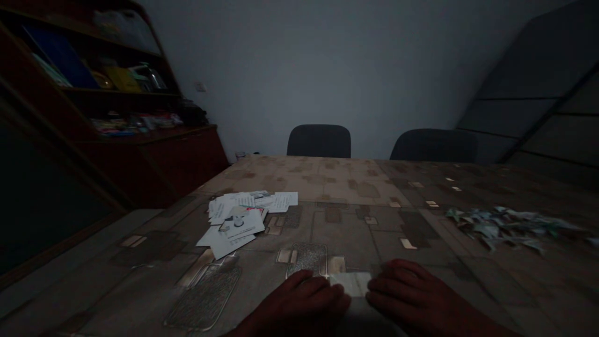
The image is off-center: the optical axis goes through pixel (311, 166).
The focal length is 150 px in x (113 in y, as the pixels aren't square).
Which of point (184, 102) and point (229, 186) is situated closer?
point (229, 186)

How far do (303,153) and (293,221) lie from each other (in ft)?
2.193

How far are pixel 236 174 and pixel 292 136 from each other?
508 mm

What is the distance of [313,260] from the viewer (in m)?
0.260

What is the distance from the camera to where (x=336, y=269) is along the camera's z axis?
0.244m

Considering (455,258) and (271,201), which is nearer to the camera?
(455,258)

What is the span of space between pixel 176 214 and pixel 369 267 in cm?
45.7

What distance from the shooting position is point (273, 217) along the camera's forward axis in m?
0.352

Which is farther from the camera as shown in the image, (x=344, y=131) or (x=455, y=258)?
(x=344, y=131)

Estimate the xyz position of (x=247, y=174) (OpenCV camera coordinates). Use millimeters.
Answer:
(-244, 41, 565)

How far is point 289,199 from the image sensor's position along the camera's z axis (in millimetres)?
415

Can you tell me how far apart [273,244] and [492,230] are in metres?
0.457

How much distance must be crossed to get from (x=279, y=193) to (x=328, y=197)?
0.477 feet

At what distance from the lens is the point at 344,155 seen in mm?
920

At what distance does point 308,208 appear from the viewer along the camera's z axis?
0.384m

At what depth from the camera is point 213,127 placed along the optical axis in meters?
1.563

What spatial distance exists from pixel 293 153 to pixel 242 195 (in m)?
0.595

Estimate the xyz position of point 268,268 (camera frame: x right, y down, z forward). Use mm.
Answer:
(-72, 226, 247)

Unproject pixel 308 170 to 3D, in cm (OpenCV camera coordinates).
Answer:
(-1.0, 2.0, 59.8)

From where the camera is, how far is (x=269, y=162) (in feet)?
2.159

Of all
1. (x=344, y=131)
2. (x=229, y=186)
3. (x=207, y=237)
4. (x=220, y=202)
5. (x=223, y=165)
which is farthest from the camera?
(x=223, y=165)

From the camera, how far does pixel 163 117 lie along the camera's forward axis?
122.9 cm

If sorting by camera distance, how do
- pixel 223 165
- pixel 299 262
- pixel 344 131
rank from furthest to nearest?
pixel 223 165 → pixel 344 131 → pixel 299 262
